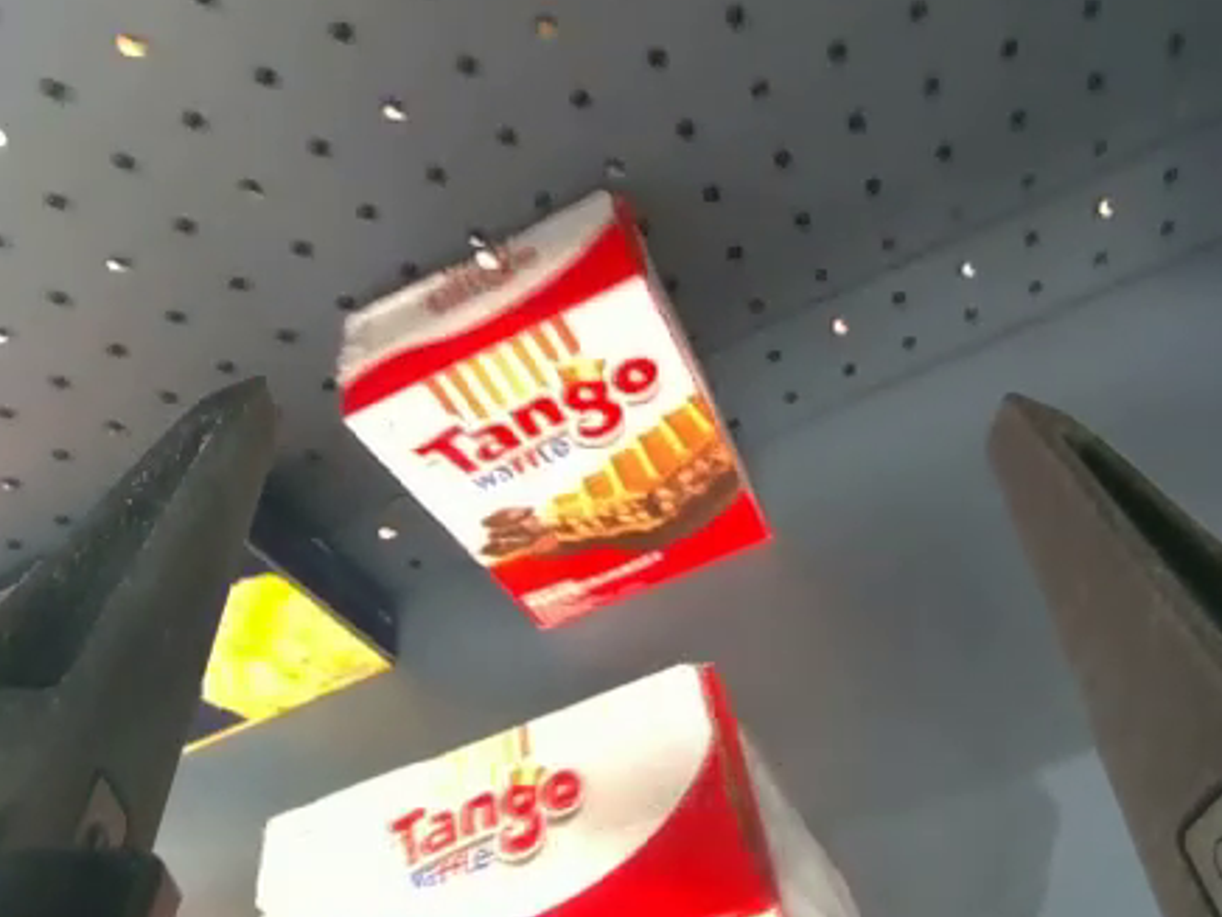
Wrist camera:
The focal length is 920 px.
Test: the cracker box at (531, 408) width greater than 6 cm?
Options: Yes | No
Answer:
Yes
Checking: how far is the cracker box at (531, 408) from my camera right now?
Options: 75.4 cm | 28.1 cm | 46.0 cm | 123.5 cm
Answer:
28.1 cm
